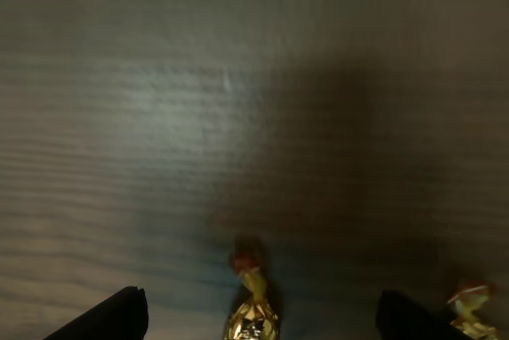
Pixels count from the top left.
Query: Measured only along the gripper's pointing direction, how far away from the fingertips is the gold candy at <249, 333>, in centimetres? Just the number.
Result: 1.0
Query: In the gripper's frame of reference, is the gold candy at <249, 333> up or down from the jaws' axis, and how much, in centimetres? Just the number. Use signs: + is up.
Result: -3.2
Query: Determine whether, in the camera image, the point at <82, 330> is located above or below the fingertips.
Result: below
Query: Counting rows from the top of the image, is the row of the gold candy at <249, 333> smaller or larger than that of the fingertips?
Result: larger
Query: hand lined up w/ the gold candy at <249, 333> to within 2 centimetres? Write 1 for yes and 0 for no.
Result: 0
